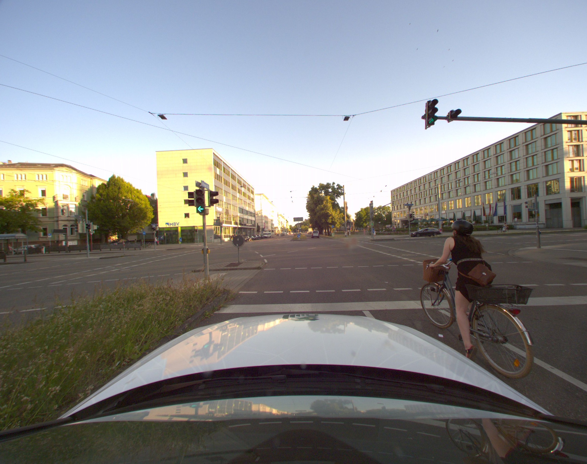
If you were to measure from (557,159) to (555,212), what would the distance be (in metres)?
10.7

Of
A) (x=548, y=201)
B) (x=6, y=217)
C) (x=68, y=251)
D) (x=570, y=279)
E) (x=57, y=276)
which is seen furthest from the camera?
(x=548, y=201)

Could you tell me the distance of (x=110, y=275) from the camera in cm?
1079

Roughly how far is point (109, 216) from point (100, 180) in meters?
16.2

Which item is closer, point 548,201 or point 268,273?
point 268,273

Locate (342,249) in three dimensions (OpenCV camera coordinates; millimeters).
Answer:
(3767, 1511, 18358)

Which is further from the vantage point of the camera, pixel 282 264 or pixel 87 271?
pixel 87 271

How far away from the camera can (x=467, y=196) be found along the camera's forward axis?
69423 mm

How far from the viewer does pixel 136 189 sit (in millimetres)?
50463

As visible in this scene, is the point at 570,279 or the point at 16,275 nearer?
the point at 570,279

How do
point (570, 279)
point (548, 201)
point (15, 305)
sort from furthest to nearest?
point (548, 201) > point (570, 279) > point (15, 305)

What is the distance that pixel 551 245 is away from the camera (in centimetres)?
1532

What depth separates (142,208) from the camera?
162ft

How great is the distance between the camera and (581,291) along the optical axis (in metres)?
5.26

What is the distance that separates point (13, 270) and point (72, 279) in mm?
9216

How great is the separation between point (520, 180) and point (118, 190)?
9149cm

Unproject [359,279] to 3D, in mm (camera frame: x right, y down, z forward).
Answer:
(2053, 1569, 7236)

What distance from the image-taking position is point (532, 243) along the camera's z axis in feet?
54.8

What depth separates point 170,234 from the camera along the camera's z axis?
53.6 metres

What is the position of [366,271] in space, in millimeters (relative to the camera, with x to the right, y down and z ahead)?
(2687, 1562, 8574)

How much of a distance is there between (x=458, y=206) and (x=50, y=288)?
91.5 metres

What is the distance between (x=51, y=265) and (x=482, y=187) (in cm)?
8719

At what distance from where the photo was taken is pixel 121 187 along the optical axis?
47.2 m
